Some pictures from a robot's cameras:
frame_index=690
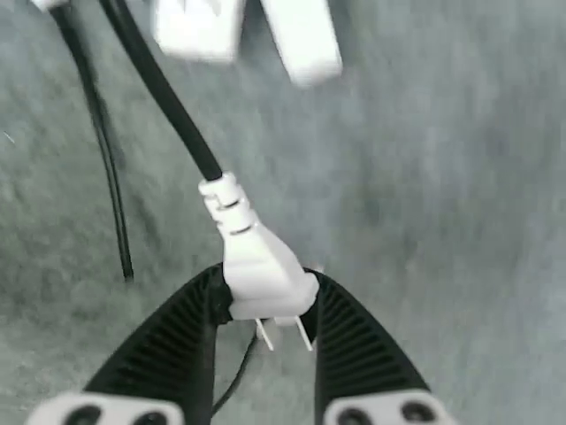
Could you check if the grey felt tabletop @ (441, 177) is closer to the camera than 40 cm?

Yes.

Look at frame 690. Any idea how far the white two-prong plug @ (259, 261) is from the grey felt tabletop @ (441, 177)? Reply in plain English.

Best guess: 14.1 cm.

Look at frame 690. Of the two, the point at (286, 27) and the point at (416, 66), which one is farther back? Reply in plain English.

Farther: the point at (416, 66)

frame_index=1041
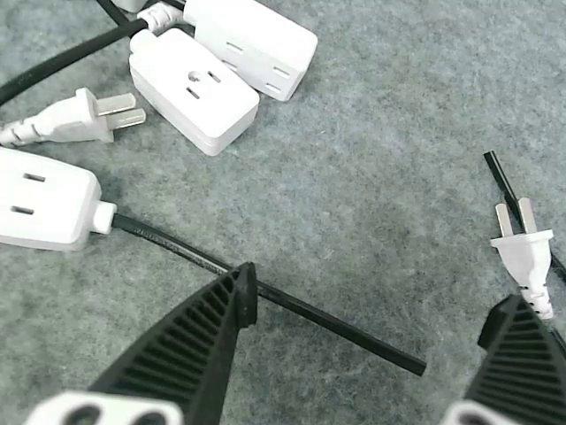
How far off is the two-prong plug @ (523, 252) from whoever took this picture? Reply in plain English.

Approximately 17.4 cm.

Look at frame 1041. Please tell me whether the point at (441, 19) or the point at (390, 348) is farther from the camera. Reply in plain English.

The point at (441, 19), by depth.

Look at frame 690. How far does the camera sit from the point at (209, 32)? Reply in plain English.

It's roughly 15.6 cm from the lens.

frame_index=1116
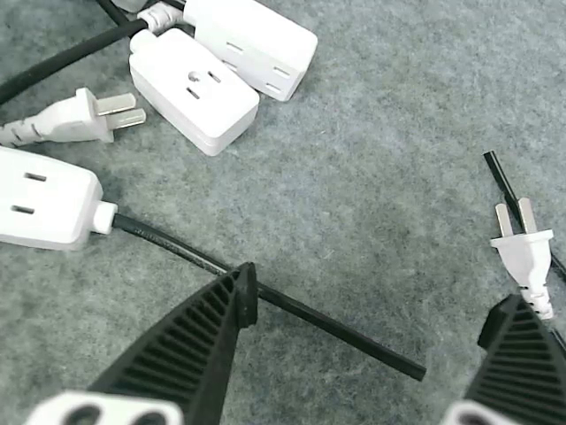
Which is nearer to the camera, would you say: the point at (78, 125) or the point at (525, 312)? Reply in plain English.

The point at (525, 312).

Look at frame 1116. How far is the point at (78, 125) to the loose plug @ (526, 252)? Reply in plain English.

Straight line: 19.0 cm.

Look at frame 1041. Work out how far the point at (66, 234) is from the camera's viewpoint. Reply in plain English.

Estimated at 13.7 cm.

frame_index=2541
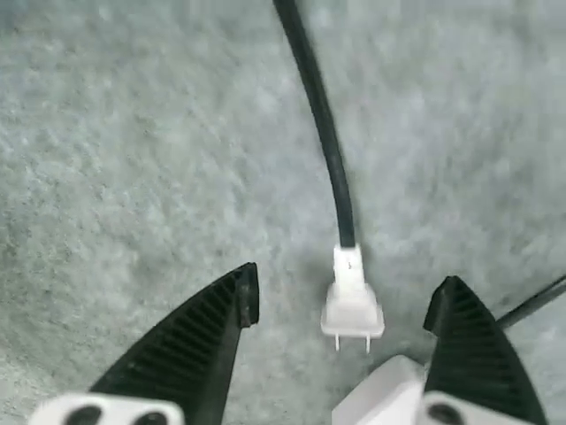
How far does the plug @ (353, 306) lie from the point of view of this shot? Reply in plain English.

It's 15.8 cm away.

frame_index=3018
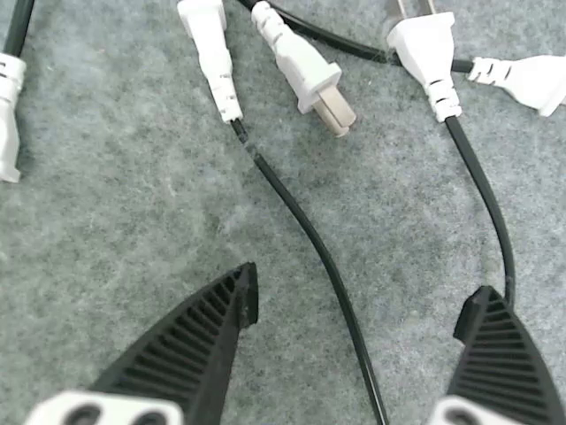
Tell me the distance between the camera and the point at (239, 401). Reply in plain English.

Its depth is about 12.6 cm.

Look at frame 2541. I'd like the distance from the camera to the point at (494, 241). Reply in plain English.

That's 14.0 cm.

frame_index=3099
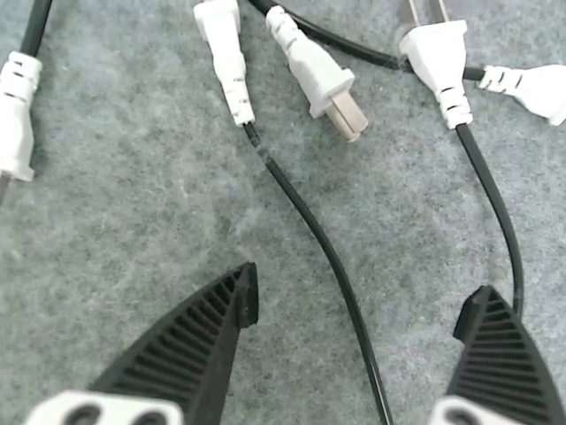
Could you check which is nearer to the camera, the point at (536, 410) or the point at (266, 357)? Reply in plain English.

The point at (536, 410) is closest.

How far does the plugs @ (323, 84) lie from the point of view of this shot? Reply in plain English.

I'd estimate 12.7 cm.

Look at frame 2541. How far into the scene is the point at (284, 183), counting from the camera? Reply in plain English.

Somewhere near 14.2 cm.

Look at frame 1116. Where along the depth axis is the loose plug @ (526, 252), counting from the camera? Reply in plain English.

I'd estimate 17.3 cm.

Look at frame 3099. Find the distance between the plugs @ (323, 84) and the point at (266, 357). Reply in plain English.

Around 9.0 cm.

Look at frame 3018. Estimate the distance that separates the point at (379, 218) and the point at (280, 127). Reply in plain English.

I'd say 4.8 cm.

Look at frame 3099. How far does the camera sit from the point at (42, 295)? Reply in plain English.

Roughly 12.0 cm.

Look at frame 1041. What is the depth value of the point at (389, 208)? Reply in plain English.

Depth: 18.7 cm.

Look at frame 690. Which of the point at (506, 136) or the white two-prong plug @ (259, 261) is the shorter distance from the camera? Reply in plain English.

The white two-prong plug @ (259, 261) is the nearer one.

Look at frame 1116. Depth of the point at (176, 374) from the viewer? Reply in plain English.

The camera is 8.4 cm from the point at (176, 374).

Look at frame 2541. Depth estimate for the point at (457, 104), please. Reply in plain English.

12.0 cm, roughly.

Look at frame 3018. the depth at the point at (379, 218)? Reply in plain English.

About 14.5 cm from the camera.

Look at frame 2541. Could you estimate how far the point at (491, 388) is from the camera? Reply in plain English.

Around 8.2 cm.

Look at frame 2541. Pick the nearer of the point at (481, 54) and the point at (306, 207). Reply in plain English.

The point at (481, 54) is nearer.

